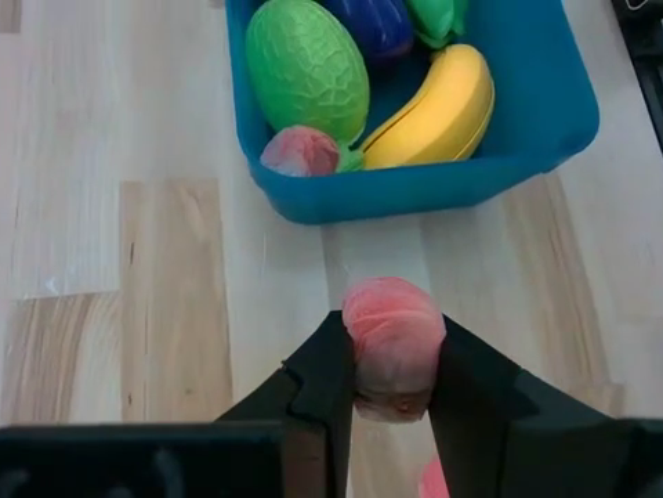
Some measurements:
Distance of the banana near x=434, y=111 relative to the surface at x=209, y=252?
4.9 inches
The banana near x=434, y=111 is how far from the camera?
7.5 inches
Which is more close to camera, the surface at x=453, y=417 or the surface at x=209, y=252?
The surface at x=453, y=417
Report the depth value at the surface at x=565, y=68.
6.8 inches
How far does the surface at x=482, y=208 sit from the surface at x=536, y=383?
6.5 inches
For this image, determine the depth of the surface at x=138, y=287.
8.5 inches
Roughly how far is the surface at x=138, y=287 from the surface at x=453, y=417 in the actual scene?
7.0 inches
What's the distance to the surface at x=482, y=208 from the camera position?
8.7 inches
